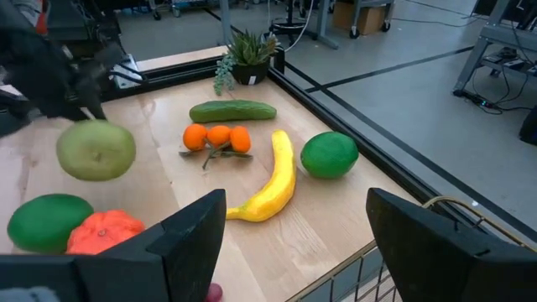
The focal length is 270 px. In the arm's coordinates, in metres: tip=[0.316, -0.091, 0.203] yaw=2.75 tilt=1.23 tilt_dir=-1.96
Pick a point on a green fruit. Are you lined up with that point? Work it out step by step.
Green fruit: pixel (329, 154)
Spot straight below the gripper: below the picture
Offset right in the picture ≈ 0.071 m
Offset up in the picture ≈ 0.214 m
Picture right, in the arm's axes = (cos(yaw), sin(yaw)) = (cos(2.75), sin(2.75)) = (-0.924, 0.382)
Picture up, in the arm's axes = (-sin(yaw), cos(yaw)) = (-0.382, -0.924)
Move = offset right × picture right + offset up × picture up = 0.071 × (-0.924, 0.382) + 0.214 × (-0.382, -0.924) = (-0.147, -0.171) m
New position = tip + move = (0.316, -0.091) + (-0.147, -0.171) = (0.169, -0.262) m
Length of the move = √((-0.147)² + (-0.171)²) = 0.225 m
Lined up (within 0.02 m)? 0.225 ≥ 0.02, so no
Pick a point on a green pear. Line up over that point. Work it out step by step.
Green pear: pixel (96, 146)
Spot straight below the gripper: below the picture
Offset right in the picture ≈ -0.205 m
Offset up in the picture ≈ 0.161 m
Picture right, in the arm's axes = (cos(yaw), sin(yaw)) = (cos(2.75), sin(2.75)) = (-0.924, 0.382)
Picture up, in the arm's axes = (-sin(yaw), cos(yaw)) = (-0.382, -0.924)
Move = offset right × picture right + offset up × picture up = -0.205 × (-0.924, 0.382) + 0.161 × (-0.382, -0.924) = (0.128, -0.227) m
New position = tip + move = (0.316, -0.091) + (0.128, -0.227) = (0.444, -0.318) m
Length of the move = √(0.128² + (-0.227)²) = 0.261 m
Lined up to begin with (within 0.02 m)? 0.261 ≥ 0.02, so no
